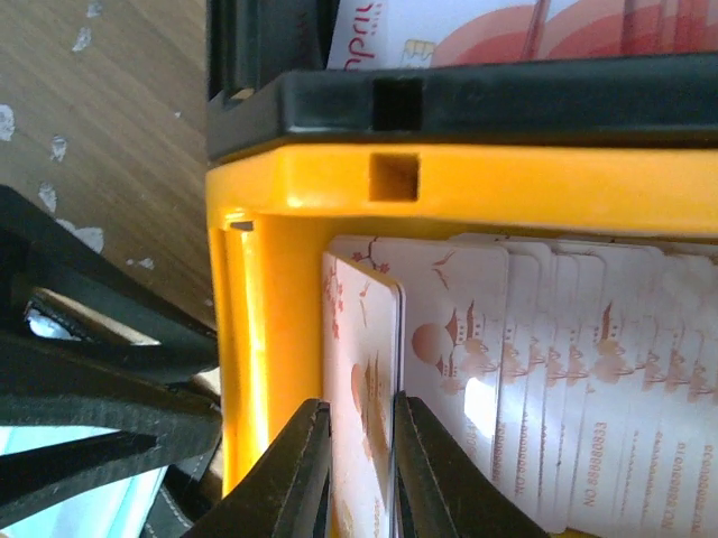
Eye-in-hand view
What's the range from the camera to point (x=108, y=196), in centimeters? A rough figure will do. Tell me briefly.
The range from the camera to point (x=108, y=196) is 16 cm.
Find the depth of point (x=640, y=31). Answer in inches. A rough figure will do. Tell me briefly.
The depth of point (x=640, y=31) is 4 in.
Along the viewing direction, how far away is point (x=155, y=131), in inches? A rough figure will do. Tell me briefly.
The distance from the camera to point (x=155, y=131) is 6 in.
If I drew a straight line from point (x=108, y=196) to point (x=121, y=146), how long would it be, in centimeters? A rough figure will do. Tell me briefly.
The Euclidean distance from point (x=108, y=196) to point (x=121, y=146) measures 2 cm.
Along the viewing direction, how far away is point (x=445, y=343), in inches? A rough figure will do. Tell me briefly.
The range from the camera to point (x=445, y=343) is 5 in.
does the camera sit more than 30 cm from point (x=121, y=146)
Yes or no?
No.
